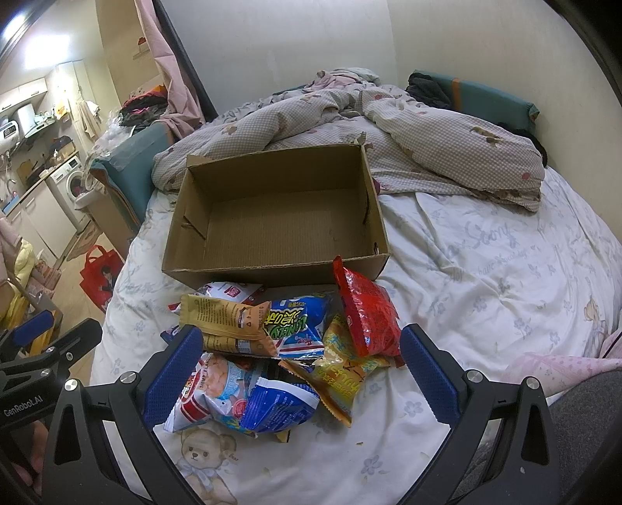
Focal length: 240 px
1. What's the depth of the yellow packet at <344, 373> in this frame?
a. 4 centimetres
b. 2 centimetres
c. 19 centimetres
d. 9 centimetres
c. 19 centimetres
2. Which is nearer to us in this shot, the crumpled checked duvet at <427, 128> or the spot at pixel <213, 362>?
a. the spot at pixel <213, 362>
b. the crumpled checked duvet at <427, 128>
a. the spot at pixel <213, 362>
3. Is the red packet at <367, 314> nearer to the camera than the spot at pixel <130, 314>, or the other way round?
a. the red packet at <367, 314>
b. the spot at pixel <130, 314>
a. the red packet at <367, 314>
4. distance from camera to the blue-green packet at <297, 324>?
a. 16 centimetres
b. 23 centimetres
b. 23 centimetres
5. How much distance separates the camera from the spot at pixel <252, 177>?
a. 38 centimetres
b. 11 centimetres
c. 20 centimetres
a. 38 centimetres
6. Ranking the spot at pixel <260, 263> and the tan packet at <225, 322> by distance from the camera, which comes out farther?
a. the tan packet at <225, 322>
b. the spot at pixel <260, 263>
b. the spot at pixel <260, 263>
